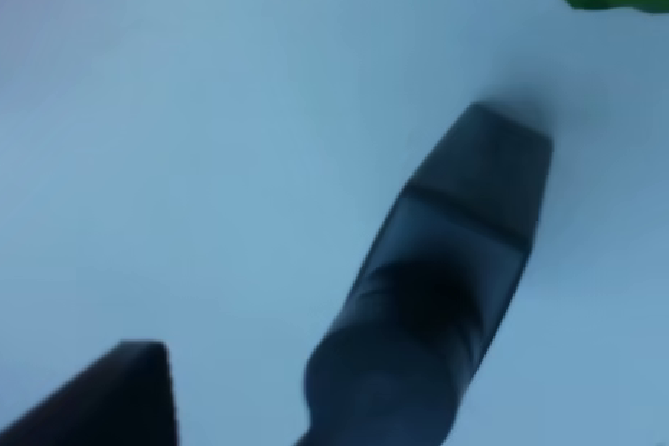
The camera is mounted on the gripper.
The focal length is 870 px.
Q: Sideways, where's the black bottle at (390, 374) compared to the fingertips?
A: 16 mm left.
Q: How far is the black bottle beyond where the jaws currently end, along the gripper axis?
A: ~58 mm.
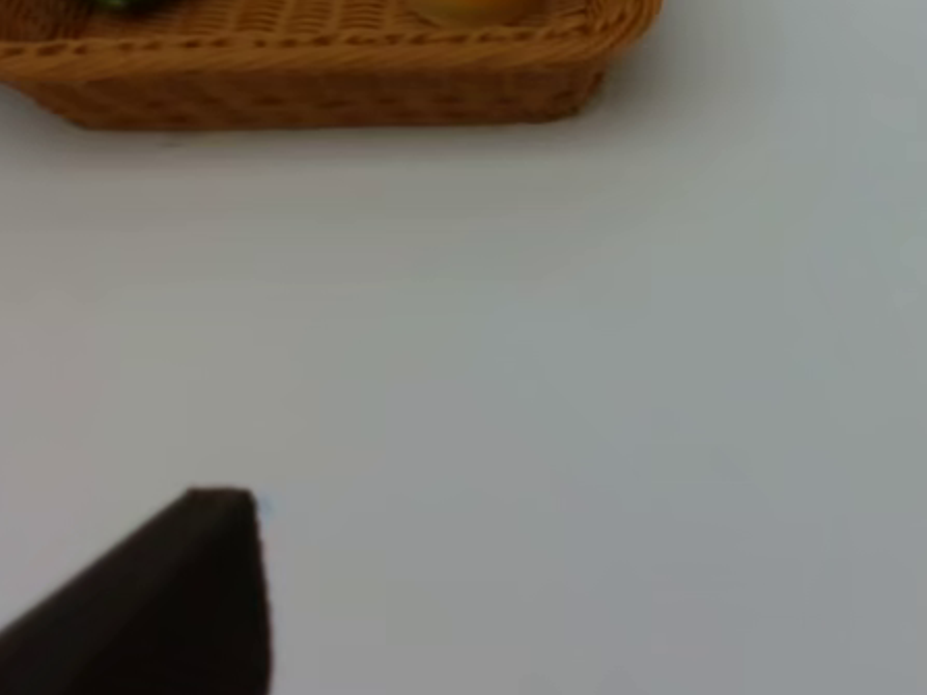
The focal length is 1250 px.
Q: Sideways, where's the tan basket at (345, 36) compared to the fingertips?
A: 122 mm left.
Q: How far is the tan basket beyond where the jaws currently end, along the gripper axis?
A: ~381 mm.
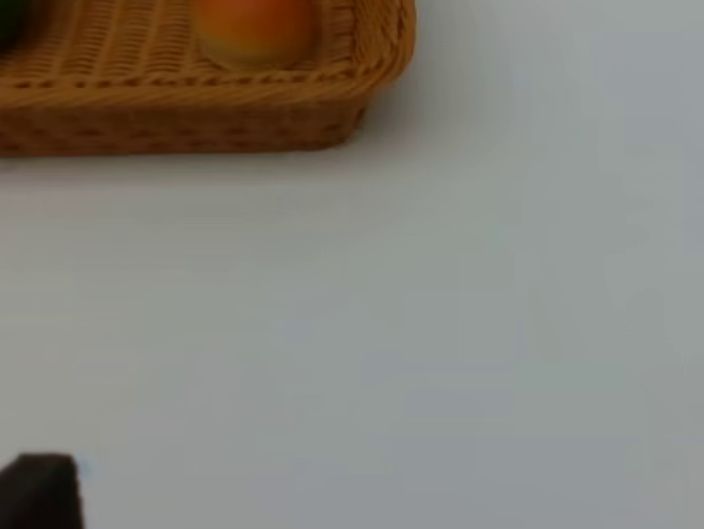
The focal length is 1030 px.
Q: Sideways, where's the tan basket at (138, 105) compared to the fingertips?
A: 126 mm left.
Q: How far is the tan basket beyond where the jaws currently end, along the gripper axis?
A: ~370 mm.
